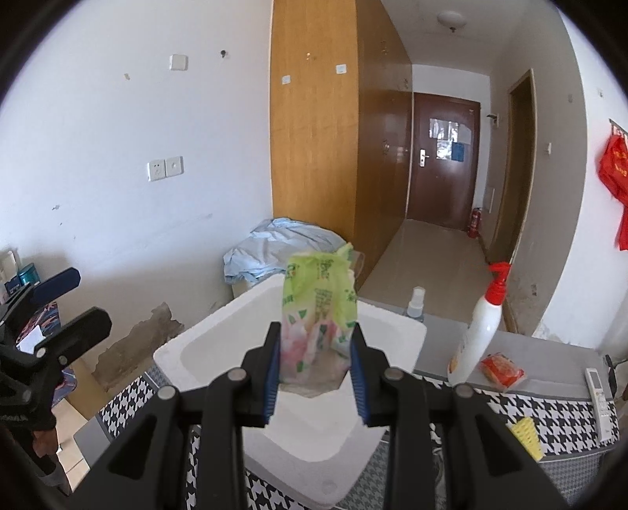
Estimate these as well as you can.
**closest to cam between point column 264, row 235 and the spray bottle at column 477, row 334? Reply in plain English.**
Pretty sure it's the spray bottle at column 477, row 334.

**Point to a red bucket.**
I can't spot any red bucket.

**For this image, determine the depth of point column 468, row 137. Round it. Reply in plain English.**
I'd estimate 2.6m.

